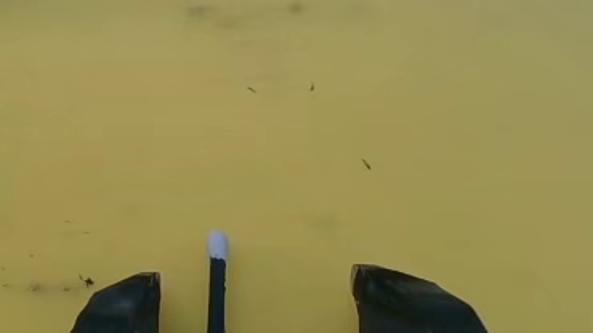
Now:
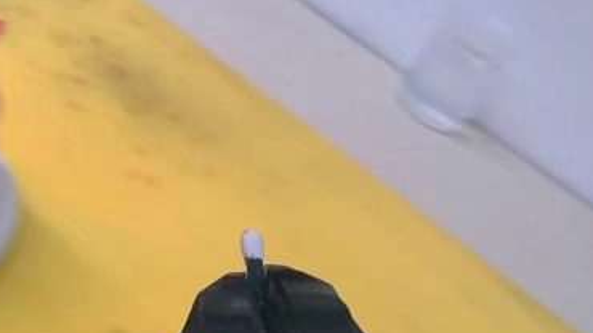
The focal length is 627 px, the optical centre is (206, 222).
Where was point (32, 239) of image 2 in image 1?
out of view
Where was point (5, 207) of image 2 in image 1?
out of view
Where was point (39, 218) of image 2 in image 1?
out of view
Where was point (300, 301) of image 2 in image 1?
on the gripper
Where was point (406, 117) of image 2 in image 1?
out of view
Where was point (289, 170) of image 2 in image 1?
out of view
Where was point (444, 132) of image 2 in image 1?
out of view
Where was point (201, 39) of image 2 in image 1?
out of view
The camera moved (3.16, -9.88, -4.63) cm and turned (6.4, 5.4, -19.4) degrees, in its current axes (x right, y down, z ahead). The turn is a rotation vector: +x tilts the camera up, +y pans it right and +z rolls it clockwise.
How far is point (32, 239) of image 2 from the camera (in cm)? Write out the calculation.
Match in image 1: out of view, so can't triangulate
Estimated depth ≈ 26.2 cm
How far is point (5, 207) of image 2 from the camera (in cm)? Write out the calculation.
Match in image 1: out of view, so can't triangulate
Estimated depth ≈ 25.0 cm
